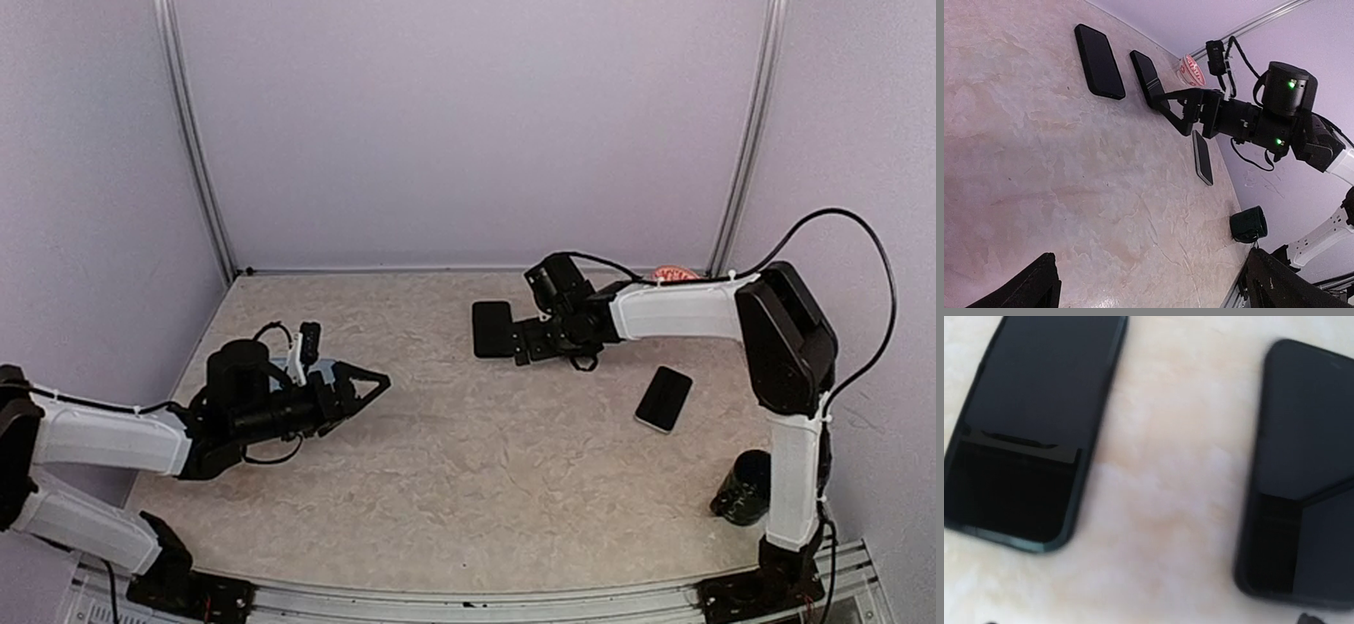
**Question:** Camera distance of pixel [1177, 254]? I need it in millimetres.
**Answer:** 339 millimeters or so.

**Question:** What's the camera depth reading for the dark cup at [1248, 226]? I need it in millimetres.
**Answer:** 533 millimeters from the camera.

**Question:** please estimate depth for pixel [1174, 16]
I need it in millimetres.
**Answer:** 592 millimeters or so.

